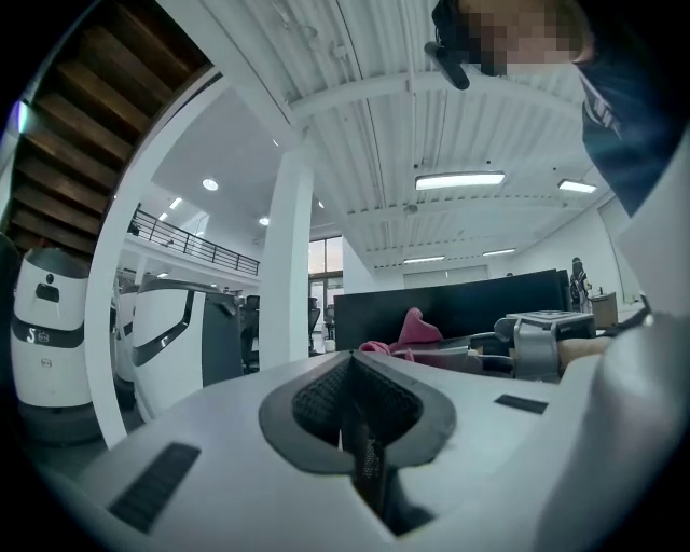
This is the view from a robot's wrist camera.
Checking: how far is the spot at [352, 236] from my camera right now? 324 cm
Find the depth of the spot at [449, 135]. 132 cm
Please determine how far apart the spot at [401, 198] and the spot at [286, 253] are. 223 cm
